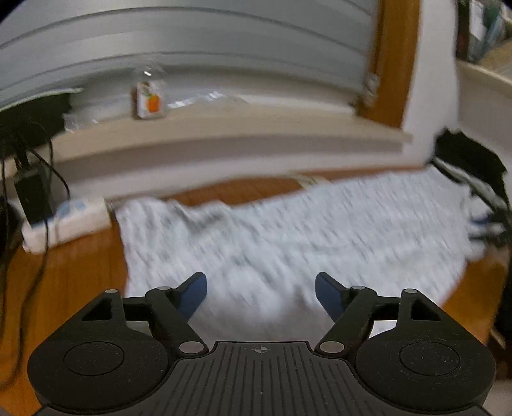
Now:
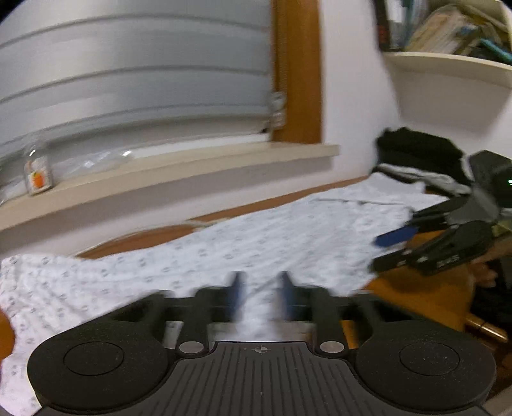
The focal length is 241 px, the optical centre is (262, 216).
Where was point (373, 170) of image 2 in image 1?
[429, 163]
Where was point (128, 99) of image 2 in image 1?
[245, 44]
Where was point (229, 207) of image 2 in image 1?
[320, 169]
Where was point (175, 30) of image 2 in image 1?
out of view
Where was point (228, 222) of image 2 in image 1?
[329, 183]
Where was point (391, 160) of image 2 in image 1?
[445, 158]
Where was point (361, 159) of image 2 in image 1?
[425, 151]
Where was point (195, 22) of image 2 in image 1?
out of view
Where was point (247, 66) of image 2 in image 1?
[351, 43]
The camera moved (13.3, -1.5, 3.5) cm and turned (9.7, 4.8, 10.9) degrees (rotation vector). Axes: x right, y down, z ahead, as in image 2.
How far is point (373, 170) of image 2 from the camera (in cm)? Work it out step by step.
Match in image 1: (429, 163)
Lens distortion: too large to triangulate
Estimated depth ≈ 79.3 cm
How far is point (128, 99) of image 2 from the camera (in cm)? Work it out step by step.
Match in image 1: (245, 44)
Lens distortion: too large to triangulate
Estimated depth ≈ 34.8 cm
